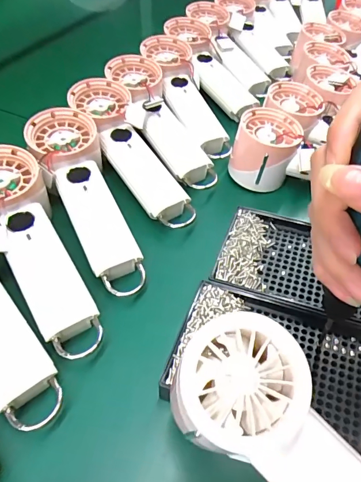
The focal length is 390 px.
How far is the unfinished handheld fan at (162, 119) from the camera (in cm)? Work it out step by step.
Edges: (123, 54), (197, 189)
Actual size ≈ 16.3 cm
Apparent size = √((197 − 123)² + (189 − 54)²) = 154 px
Depth = focal length × actual size / apparent size = 390 × 16.3 / 154 = 41.3 cm
